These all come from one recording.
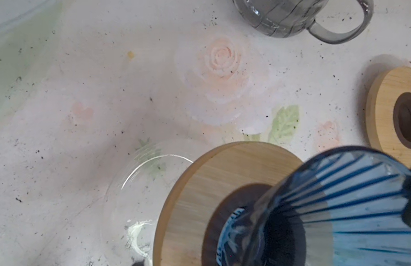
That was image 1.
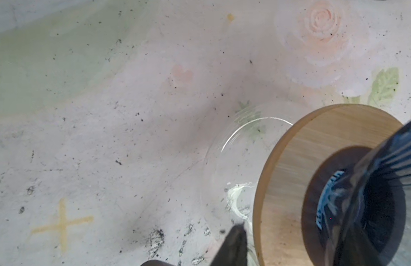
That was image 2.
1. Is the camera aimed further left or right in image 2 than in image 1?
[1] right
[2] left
2
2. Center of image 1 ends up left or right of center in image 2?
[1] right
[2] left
1
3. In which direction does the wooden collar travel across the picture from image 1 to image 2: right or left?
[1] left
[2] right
2
